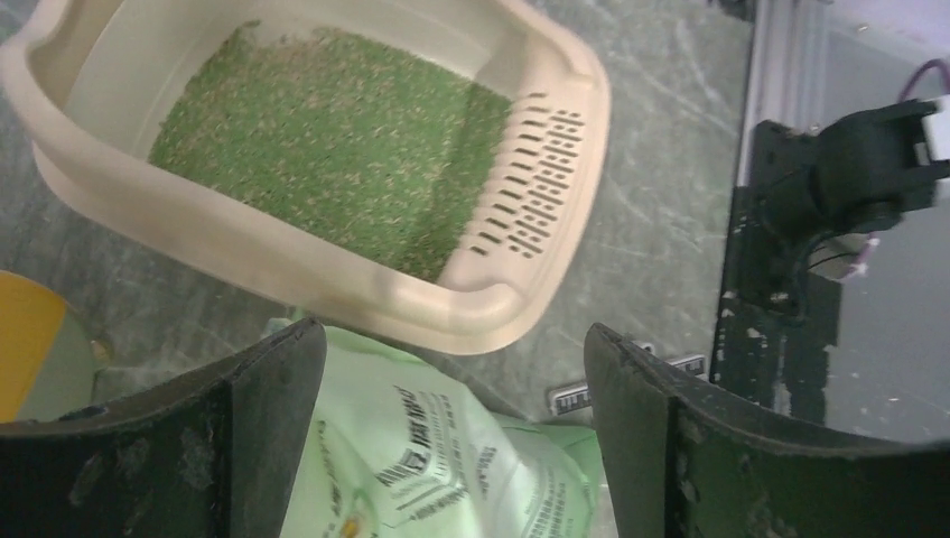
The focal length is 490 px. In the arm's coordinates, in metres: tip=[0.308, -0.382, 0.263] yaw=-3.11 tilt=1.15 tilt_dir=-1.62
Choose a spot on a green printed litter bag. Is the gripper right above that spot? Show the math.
Green printed litter bag: at (427, 467)
Going straight down, the gripper lands at: (424, 360)
Offset right in the picture ≈ -0.002 m
Offset up in the picture ≈ -0.050 m
Picture right, in the arm's axes = (cos(yaw), sin(yaw)) = (cos(-3.11), sin(-3.11)) = (-1.000, -0.032)
Picture up, in the arm's axes = (-sin(yaw), cos(yaw)) = (0.032, -1.000)
Move = offset right × picture right + offset up × picture up = -0.002 × (-1.000, -0.032) + (-0.050) × (0.032, -1.000) = (0.000, 0.050) m
Target = tip + move = (0.308, -0.382) + (0.000, 0.050) = (0.308, -0.332) m
Length of the move = √(0.000² + 0.050²) = 0.050 m
Lined up (within 0.02 m)? 0.050 ≥ 0.02, so no
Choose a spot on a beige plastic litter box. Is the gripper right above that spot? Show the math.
Beige plastic litter box: at (103, 56)
Going straight down, the gripper lands at: (424, 360)
Offset right in the picture ≈ -0.224 m
Offset up in the picture ≈ 0.201 m
Picture right, in the arm's axes = (cos(yaw), sin(yaw)) = (cos(-3.11), sin(-3.11)) = (-1.000, -0.032)
Picture up, in the arm's axes = (-sin(yaw), cos(yaw)) = (0.032, -1.000)
Move = offset right × picture right + offset up × picture up = -0.224 × (-1.000, -0.032) + 0.201 × (0.032, -1.000) = (0.230, -0.194) m
Target = tip + move = (0.308, -0.382) + (0.230, -0.194) = (0.538, -0.576) m
Length of the move = √(0.230² + (-0.194)²) = 0.301 m
Lined up (within 0.02 m)? 0.301 ≥ 0.02, so no
